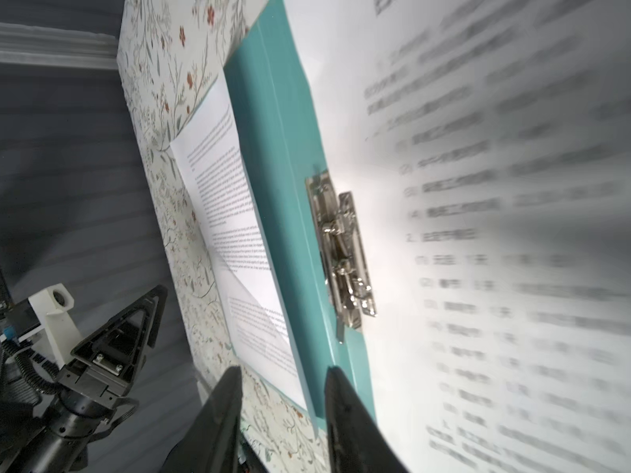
Input: How much is the distance from point [69, 82] to the metal clip at [342, 249]? Roughly is fine.
Output: 72 centimeters
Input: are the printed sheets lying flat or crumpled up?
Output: lying flat
Input: Which is nearer to the camera, would you say: point [69, 82] or point [55, 430]?
Output: point [55, 430]
Input: Checking: how far is point [141, 177] from my camera right now? Roughly is fine.
Output: 61 centimeters
Input: How far back from the lens is the metal clip at [342, 249]? Roughly is fine.
Output: 17 centimeters
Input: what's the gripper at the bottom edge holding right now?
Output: It isn't holding anything.
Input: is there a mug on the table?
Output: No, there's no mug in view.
